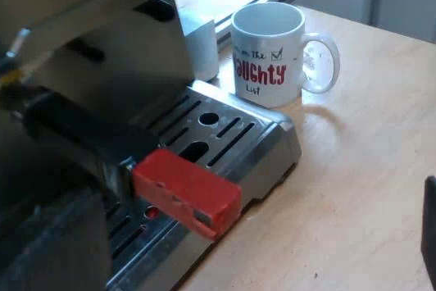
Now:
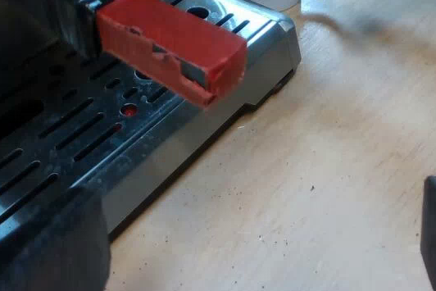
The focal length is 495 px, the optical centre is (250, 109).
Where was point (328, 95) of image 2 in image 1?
[327, 184]
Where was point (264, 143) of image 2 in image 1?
[271, 233]
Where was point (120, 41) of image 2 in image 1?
[149, 190]
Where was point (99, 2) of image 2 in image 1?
[134, 162]
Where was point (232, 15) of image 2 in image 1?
[239, 118]
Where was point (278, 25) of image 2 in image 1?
[279, 126]
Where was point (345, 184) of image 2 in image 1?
[344, 270]
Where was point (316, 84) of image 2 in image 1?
[317, 174]
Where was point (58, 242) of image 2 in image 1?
on the gripper
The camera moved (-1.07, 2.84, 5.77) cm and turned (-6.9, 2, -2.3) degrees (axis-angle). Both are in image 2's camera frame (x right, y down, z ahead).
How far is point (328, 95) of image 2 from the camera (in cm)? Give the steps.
Match in image 1: (327, 184)
Lens distortion: small
With the camera's turn undone = (327, 184) rotated by (6.9, -2, 2.3) degrees = (307, 126)
Parallax in y = 126 - 95 = 31 px
Pixels from centre = 126 - 109 = 17 px
Depth = (focal length × move down - pixels from centre × move ahead) / parallax = (495 × 2.84 - 17 × 5.77) / 31 = (1405.8 - 98.09) / 31 = 1307.71 / 31 = 42.2 cm
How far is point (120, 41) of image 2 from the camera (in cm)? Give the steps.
Match in image 1: (149, 190)
Lens distortion: small
With the camera's turn undone = (149, 190) rotated by (6.9, -2, 2.3) degrees = (130, 126)
Parallax in y = 126 - 41 = 85 px
Pixels from centre = 126 - 109 = 17 px
Depth = (focal length × move down - pixels from centre × move ahead) / parallax = (495 × 2.84 - 17 × 5.77) / 85 = (1405.8 - 98.09) / 85 = 1307.71 / 85 = 15.4 cm
